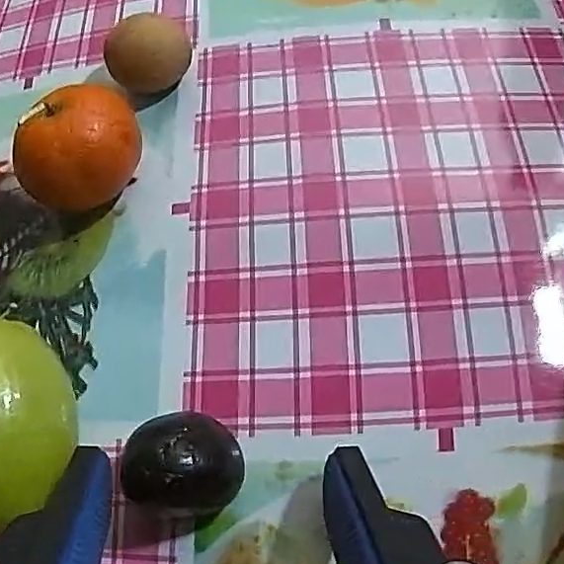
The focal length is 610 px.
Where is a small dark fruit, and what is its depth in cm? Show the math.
Position in the image: (184, 464)
Opposite edges: (126, 443), (241, 482)
Span in pixels = sqrt((241 - 126)**2 + (482 - 443)**2) = 121 px
True span ~ 2.5 cm
Depth = focal length * true span / span in pixels = 610 * 2.5 / 121 = 12.6 cm
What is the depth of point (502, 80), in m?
0.157
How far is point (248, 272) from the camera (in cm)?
15.3
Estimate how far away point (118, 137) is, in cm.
15.2
